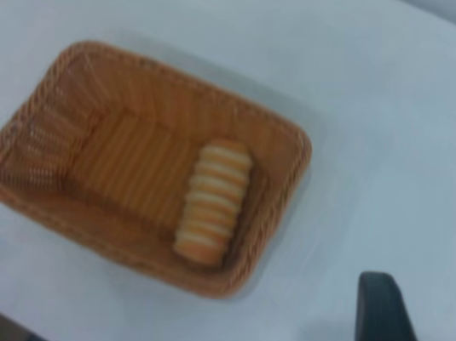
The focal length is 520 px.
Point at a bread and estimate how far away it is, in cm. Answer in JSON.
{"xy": [218, 181], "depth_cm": 55.3}
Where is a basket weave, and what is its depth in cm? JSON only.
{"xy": [99, 150], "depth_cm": 61.7}
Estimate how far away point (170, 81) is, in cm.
56.2
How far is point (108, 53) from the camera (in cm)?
56.8
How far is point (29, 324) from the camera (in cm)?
57.5
